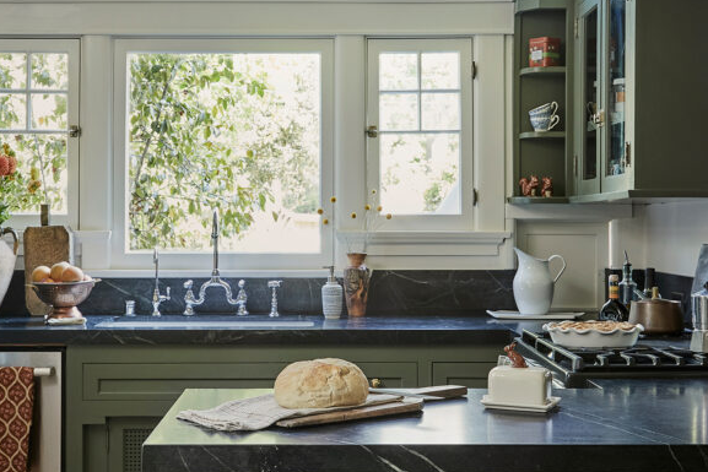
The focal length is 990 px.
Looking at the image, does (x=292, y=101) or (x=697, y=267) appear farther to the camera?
(x=292, y=101)

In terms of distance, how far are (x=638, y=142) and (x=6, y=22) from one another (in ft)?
8.75

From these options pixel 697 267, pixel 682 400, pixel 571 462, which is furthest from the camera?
pixel 697 267

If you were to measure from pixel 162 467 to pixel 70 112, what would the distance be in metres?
2.79

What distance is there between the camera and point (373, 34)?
14.0 ft

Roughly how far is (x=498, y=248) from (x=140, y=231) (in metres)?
1.56

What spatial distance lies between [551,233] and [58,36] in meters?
2.29

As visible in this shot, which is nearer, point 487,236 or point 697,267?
point 697,267

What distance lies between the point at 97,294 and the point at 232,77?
1104 mm

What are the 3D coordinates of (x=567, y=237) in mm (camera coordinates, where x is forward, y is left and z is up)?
(4323, -930, -6)

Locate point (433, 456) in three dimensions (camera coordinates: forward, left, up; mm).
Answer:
(1742, -141, -392)

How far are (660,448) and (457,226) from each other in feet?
8.46

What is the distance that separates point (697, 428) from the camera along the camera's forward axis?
1.88m

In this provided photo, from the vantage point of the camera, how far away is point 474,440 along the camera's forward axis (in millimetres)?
1766

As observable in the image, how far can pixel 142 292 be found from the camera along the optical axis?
4203 mm

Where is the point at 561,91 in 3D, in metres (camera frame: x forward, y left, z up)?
(4.27, -0.89, 0.62)

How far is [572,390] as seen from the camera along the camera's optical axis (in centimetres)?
236

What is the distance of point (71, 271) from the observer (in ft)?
12.6

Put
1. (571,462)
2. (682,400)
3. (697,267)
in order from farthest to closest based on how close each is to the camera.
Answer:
(697,267), (682,400), (571,462)

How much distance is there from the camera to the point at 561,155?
428 cm

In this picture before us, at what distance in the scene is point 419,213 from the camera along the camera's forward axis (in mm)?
4299

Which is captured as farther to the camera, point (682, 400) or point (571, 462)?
point (682, 400)

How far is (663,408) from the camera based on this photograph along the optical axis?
6.87ft
